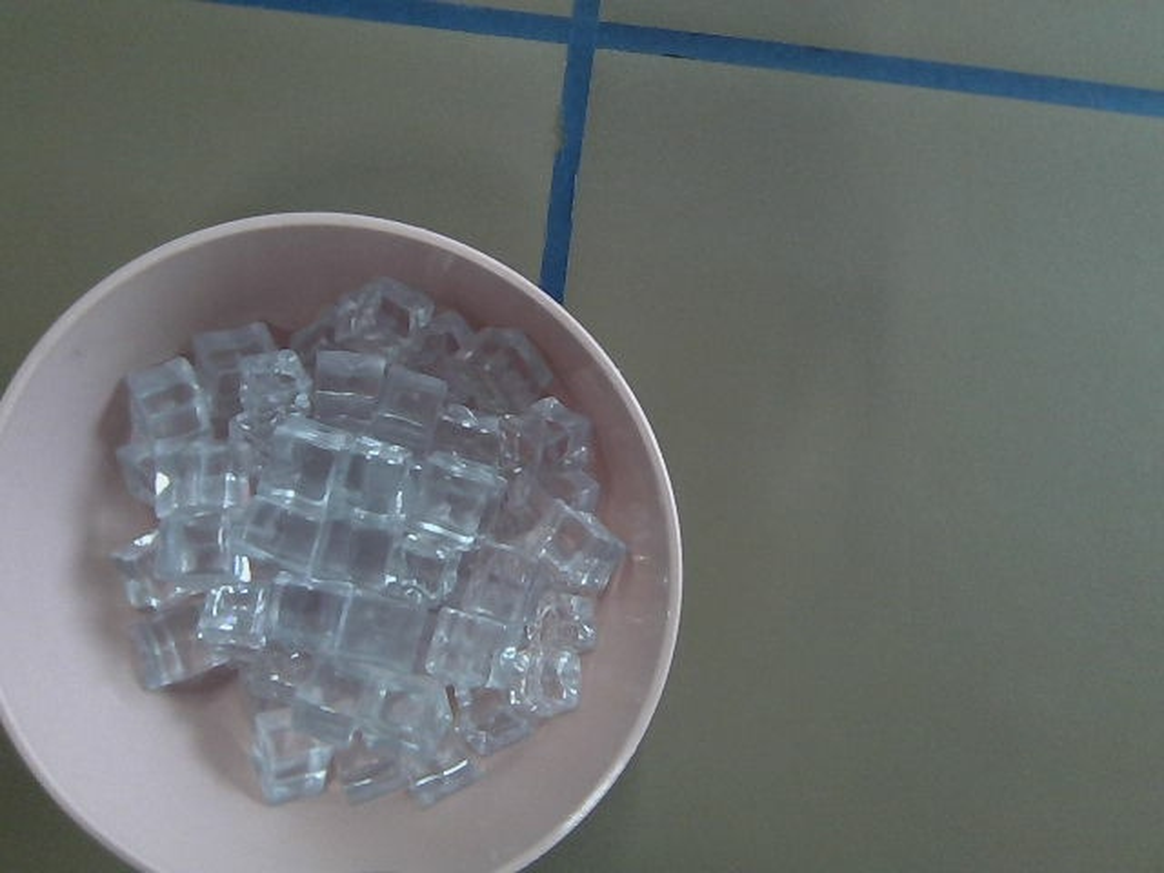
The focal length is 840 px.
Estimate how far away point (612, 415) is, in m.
0.255
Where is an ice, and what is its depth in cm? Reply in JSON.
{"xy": [288, 759], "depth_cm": 28.3}
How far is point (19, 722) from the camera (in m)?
0.238
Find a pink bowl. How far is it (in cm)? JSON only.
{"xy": [148, 768], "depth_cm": 26.6}
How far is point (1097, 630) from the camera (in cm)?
33.2
